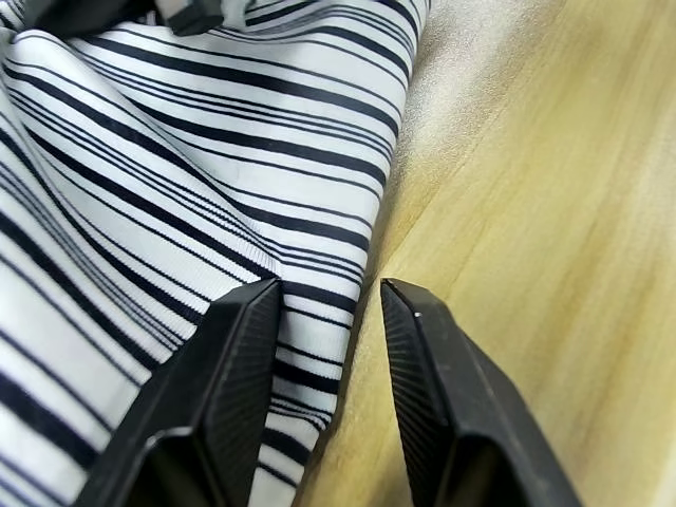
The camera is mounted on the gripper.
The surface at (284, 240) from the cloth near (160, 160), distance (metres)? Close to 0.045 metres.
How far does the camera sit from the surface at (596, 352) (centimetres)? The depth is 11.1 centimetres.
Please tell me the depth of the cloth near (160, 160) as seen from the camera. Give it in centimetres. Depth: 9.8 centimetres.
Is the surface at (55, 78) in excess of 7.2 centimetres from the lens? Yep
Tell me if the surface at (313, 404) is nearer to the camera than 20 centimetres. Yep
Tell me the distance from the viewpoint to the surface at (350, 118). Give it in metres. Roughly 0.106 metres.
